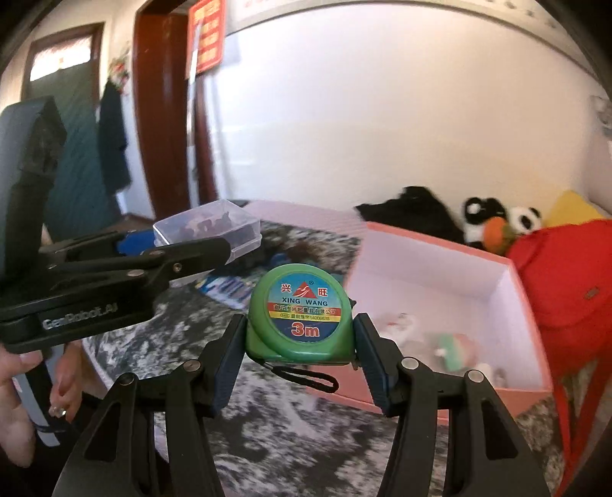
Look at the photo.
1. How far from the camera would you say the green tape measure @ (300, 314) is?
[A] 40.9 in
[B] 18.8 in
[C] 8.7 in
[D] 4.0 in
[D] 4.0 in
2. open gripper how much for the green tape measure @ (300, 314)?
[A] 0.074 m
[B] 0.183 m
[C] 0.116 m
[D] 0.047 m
[D] 0.047 m
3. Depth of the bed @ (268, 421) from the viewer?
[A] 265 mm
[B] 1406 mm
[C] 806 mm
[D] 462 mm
[A] 265 mm
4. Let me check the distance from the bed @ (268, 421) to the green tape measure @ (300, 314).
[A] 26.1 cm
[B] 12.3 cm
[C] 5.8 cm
[A] 26.1 cm
